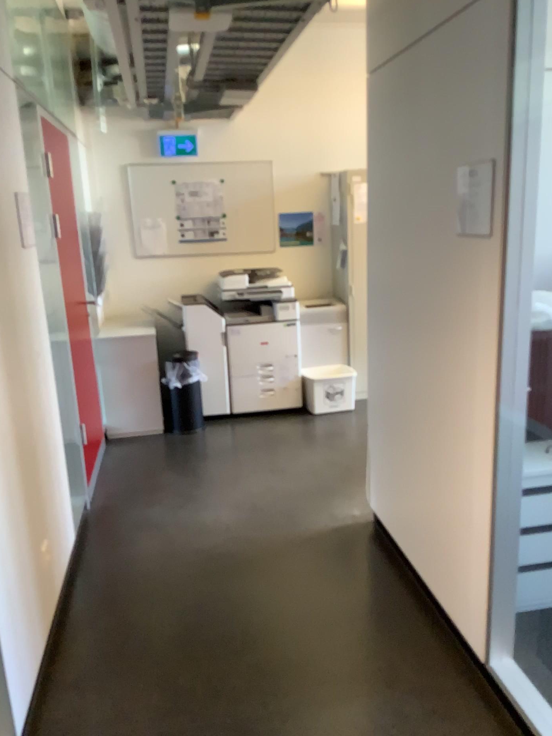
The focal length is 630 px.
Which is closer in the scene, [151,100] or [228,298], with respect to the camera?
[151,100]

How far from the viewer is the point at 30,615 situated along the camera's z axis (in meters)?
2.09

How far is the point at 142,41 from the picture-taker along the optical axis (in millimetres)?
2622

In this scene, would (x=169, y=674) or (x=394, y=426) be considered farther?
(x=394, y=426)

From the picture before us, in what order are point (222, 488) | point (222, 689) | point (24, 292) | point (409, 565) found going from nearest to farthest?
point (222, 689) < point (24, 292) < point (409, 565) < point (222, 488)

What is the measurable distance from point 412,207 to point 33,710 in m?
2.21

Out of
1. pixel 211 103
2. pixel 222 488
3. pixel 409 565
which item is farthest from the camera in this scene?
pixel 211 103

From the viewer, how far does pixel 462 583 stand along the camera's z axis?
220 centimetres

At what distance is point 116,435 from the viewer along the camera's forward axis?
4667mm

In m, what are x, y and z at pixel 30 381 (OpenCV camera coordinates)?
(-0.91, 0.05, 2.31)

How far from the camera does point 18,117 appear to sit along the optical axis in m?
2.68

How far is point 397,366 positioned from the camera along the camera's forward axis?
2.72 metres

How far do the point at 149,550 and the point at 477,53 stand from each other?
8.23 feet

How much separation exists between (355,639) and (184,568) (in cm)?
91

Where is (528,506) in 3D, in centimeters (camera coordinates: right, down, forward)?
(91, 50, 228)

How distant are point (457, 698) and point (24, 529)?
60.4 inches

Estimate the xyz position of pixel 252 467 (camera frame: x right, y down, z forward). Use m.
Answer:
(-0.15, 0.63, 3.98)

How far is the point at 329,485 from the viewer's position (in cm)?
370

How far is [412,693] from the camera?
2.10m

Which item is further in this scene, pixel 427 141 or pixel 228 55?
pixel 228 55

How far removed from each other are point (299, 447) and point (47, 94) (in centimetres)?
259

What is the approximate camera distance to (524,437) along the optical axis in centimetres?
217

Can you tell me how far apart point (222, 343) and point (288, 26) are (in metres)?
2.66
